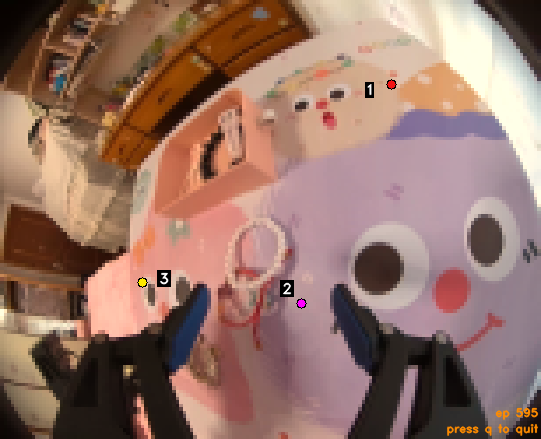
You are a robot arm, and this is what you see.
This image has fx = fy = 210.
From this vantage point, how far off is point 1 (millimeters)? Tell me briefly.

From the viewpoint of this photo, point 1 is 153 mm away.

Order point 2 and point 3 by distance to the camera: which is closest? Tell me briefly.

Of point 2 and point 3, the camera is closer to point 2.

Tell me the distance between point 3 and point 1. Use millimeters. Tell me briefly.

The direct distance between point 3 and point 1 works out to 509 mm.

